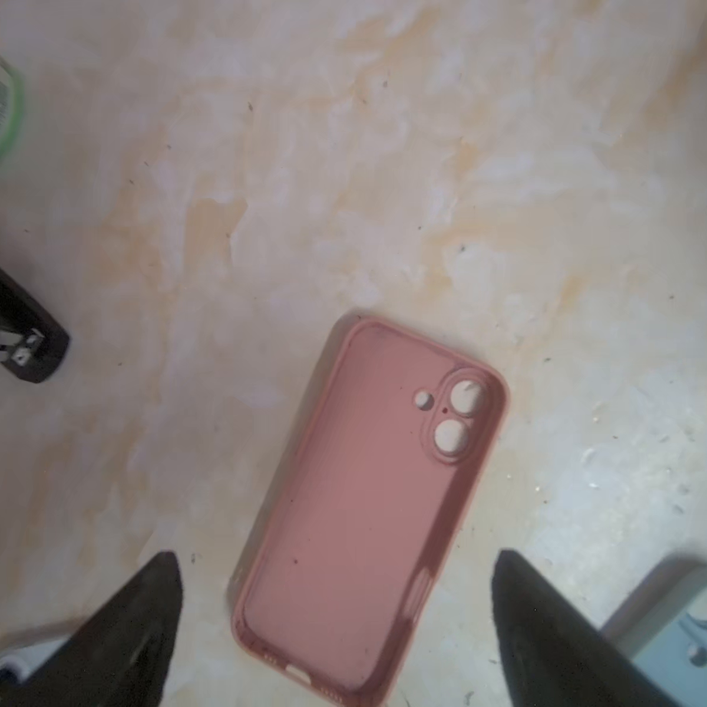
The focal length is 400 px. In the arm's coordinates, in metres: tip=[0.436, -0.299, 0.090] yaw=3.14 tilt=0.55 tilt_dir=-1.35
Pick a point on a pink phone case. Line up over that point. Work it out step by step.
Pink phone case: at (372, 502)
Spot straight below the gripper: (358, 483)
Offset right in the picture ≈ 0.006 m
Offset up in the picture ≈ -0.008 m
Picture right, in the arm's axes = (cos(yaw), sin(yaw)) = (cos(3.14), sin(3.14)) = (-1.000, 0.002)
Picture up, in the arm's axes = (-sin(yaw), cos(yaw)) = (-0.002, -1.000)
Move = offset right · picture right + offset up · picture up = 0.006 · (-1.000, 0.002) + (-0.008) · (-0.002, -1.000) = (-0.006, 0.008) m
Goal = tip + move = (0.436, -0.299) + (-0.006, 0.008) = (0.430, -0.291) m
Distance to move = √((-0.006)² + 0.008²) = 0.010 m
Lined up already (within 0.02 m)? 0.010 < 0.02, so yes
